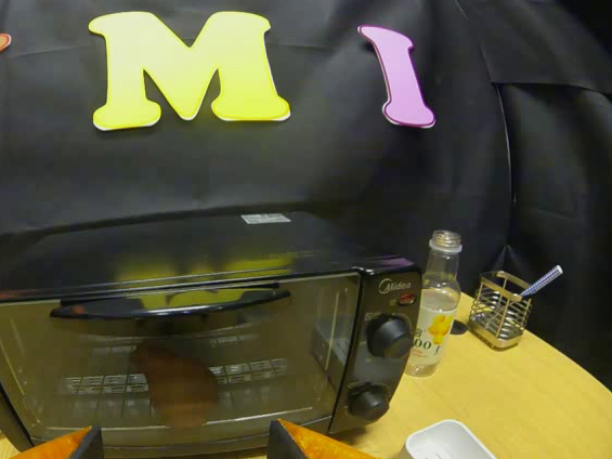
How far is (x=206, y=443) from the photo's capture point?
21.5 centimetres

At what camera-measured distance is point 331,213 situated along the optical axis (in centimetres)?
62.8

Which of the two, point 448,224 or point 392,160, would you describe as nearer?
point 392,160

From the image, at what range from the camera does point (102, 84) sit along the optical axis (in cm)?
43.6

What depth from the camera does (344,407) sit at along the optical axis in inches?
9.53

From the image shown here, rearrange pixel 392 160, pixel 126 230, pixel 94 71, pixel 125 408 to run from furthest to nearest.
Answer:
pixel 392 160, pixel 94 71, pixel 126 230, pixel 125 408

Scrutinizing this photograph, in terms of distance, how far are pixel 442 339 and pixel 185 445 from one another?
0.981 ft

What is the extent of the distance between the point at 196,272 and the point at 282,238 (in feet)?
0.33

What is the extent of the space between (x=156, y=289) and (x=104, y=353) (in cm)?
6.2

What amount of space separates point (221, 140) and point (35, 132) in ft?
0.97

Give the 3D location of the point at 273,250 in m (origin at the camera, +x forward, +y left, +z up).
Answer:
(0.251, 0.023, -0.017)

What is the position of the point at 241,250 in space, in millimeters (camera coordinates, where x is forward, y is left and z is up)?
(249, 47, -17)

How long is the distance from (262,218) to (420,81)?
0.58m

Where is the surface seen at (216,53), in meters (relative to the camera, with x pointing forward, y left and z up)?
(0.516, 0.121, 0.350)

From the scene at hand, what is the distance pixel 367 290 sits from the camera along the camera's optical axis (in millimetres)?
220

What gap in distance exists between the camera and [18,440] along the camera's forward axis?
5.89 inches

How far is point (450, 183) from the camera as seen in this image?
0.76 m

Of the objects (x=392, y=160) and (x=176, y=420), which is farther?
(x=392, y=160)

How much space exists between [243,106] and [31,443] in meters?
0.59

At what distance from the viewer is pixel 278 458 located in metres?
0.11

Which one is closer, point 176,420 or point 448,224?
point 176,420

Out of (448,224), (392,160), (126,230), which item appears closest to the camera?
(126,230)

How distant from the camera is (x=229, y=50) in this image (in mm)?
525
